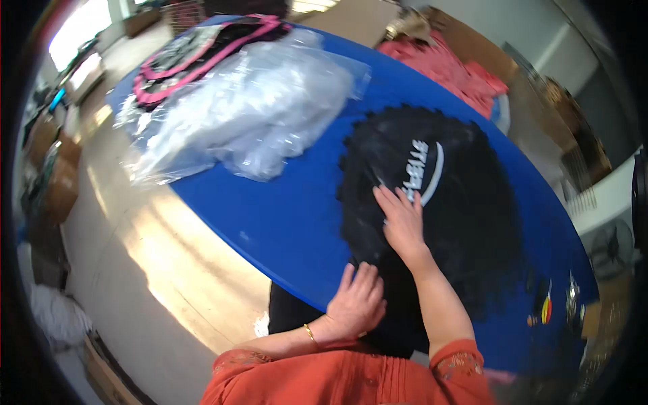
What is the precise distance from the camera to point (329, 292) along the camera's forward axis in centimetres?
44.5

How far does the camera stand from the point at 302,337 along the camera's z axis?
34.5 centimetres

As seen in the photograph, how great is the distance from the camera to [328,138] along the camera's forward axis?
1.791 ft

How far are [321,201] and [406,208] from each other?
19.1 cm

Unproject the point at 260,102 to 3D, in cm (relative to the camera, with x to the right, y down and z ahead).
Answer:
(-17.5, -24.0, 44.9)

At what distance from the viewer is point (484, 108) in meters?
1.19

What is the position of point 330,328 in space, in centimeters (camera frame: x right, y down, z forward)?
(-0.2, 25.1, 35.4)

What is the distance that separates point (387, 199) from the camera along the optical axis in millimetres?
460

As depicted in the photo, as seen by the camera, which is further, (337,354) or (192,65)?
(192,65)

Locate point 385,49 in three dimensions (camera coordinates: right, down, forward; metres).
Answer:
(0.395, -1.112, 1.197)

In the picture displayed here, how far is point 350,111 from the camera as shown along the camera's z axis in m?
0.59

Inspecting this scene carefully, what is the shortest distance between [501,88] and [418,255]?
6.855 ft

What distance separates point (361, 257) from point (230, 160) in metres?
0.38

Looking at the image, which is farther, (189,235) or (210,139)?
(189,235)

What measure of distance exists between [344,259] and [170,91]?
73.6 centimetres

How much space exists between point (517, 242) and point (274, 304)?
0.84 m

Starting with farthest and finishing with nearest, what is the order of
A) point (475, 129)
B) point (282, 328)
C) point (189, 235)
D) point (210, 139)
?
point (189, 235) → point (475, 129) → point (282, 328) → point (210, 139)

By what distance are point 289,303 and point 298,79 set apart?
582mm

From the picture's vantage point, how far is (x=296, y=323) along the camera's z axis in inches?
18.76

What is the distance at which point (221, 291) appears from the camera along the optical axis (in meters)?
0.98

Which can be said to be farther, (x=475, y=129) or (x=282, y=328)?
(x=475, y=129)

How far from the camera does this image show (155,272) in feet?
3.09

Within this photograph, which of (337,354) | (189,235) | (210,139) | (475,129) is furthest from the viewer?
(189,235)
